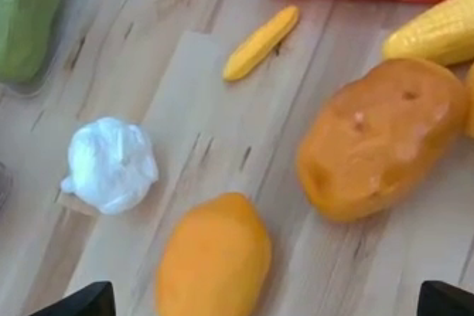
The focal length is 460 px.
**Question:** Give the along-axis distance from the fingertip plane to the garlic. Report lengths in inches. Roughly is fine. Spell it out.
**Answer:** six inches

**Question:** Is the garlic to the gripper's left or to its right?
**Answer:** left

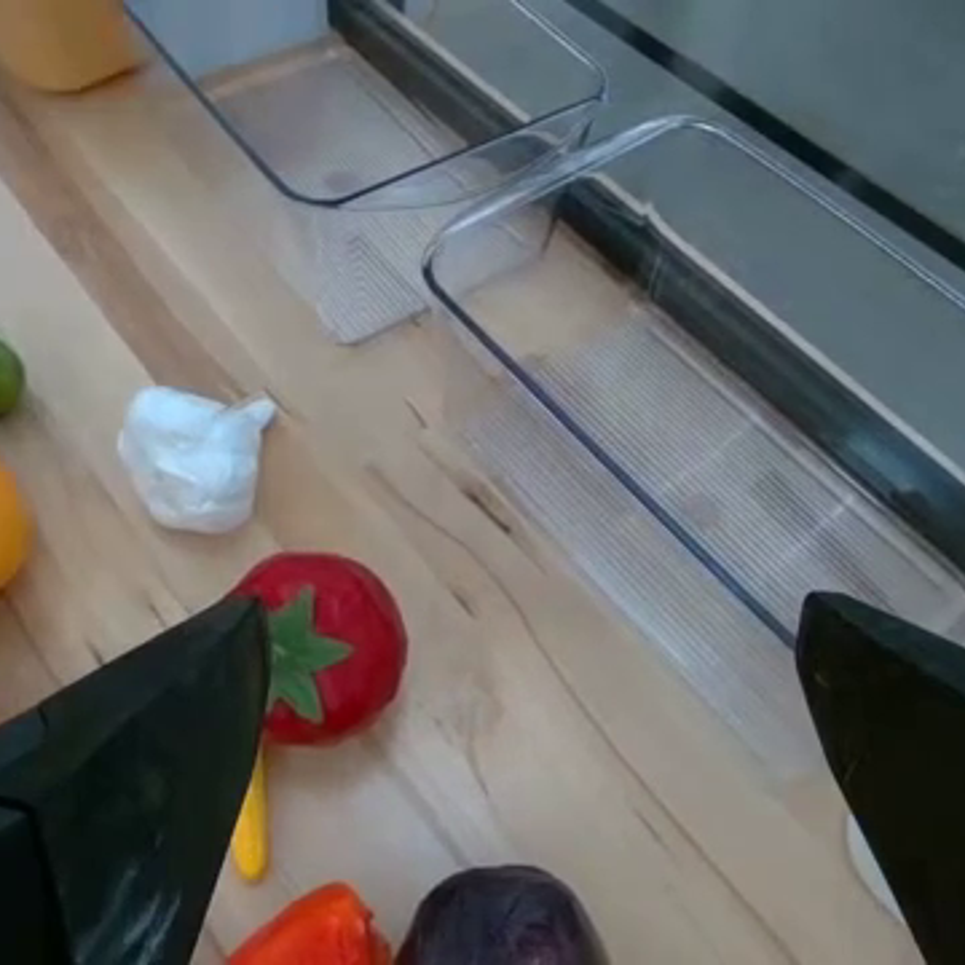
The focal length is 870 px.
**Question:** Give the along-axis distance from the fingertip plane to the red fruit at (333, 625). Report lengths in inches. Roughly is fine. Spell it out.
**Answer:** six inches

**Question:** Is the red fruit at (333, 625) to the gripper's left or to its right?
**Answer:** left

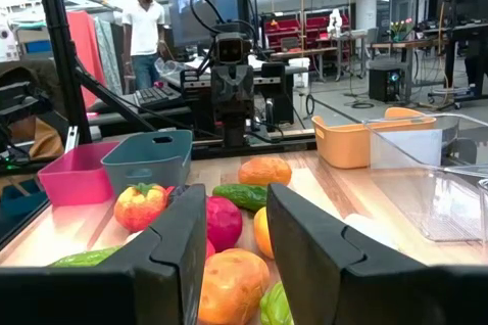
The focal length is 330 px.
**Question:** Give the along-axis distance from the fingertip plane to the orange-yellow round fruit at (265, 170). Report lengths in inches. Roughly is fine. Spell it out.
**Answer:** sixteen inches

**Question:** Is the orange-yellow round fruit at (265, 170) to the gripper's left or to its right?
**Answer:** right

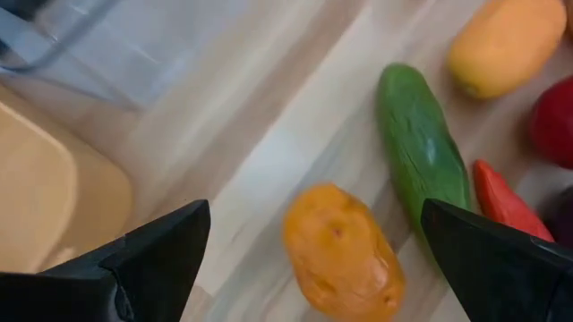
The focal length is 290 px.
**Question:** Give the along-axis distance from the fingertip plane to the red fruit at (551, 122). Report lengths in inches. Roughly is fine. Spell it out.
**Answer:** three inches

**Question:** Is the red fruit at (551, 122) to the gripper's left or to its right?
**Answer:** right

